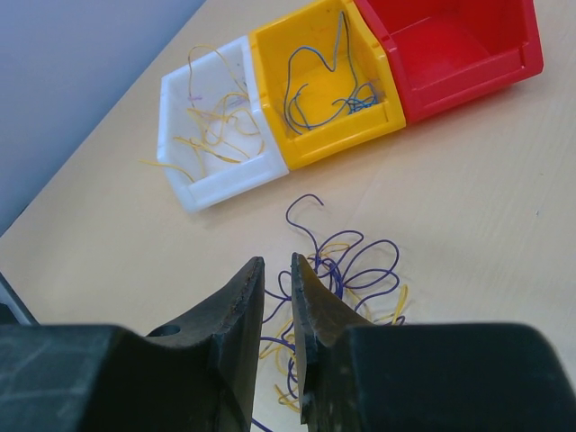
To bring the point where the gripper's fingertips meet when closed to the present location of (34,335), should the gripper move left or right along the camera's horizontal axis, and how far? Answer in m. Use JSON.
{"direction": "left", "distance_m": 0.019}

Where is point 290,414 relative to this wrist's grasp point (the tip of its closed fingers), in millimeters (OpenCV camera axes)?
(6, 130, 121)

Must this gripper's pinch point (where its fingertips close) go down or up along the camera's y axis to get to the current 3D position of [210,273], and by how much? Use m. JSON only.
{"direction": "down", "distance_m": 0.037}

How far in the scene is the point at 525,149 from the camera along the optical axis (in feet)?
0.988

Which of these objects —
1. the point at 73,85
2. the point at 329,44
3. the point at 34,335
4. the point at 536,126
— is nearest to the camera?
the point at 34,335

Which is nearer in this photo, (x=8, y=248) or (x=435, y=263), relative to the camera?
(x=435, y=263)

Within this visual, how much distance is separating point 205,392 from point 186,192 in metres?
0.333

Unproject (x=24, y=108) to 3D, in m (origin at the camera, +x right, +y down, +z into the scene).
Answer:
(-0.429, -0.178, 0.569)

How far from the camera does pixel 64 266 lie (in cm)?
46.1

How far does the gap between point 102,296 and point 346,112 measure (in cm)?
34.9

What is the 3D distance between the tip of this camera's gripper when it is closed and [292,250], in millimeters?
192

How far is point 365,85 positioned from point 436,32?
10.6cm

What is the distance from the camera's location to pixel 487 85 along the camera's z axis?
1.021ft

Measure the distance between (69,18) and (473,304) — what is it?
703mm

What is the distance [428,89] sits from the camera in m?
0.314

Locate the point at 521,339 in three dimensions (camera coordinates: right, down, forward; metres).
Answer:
(0.022, 0.011, 0.033)

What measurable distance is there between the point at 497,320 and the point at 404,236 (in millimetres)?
94

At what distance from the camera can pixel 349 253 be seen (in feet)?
1.037

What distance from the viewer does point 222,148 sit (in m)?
0.446

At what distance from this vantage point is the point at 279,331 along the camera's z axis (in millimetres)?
305

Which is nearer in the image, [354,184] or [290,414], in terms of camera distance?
[290,414]

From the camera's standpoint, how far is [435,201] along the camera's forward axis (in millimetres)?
310

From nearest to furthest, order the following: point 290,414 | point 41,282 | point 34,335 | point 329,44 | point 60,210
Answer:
1. point 34,335
2. point 290,414
3. point 329,44
4. point 41,282
5. point 60,210

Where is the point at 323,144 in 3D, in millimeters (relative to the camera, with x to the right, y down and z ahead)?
(32, -71, 343)

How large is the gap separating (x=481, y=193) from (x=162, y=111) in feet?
1.115

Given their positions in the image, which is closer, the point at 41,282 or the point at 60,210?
the point at 41,282

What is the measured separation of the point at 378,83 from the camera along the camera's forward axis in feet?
1.097
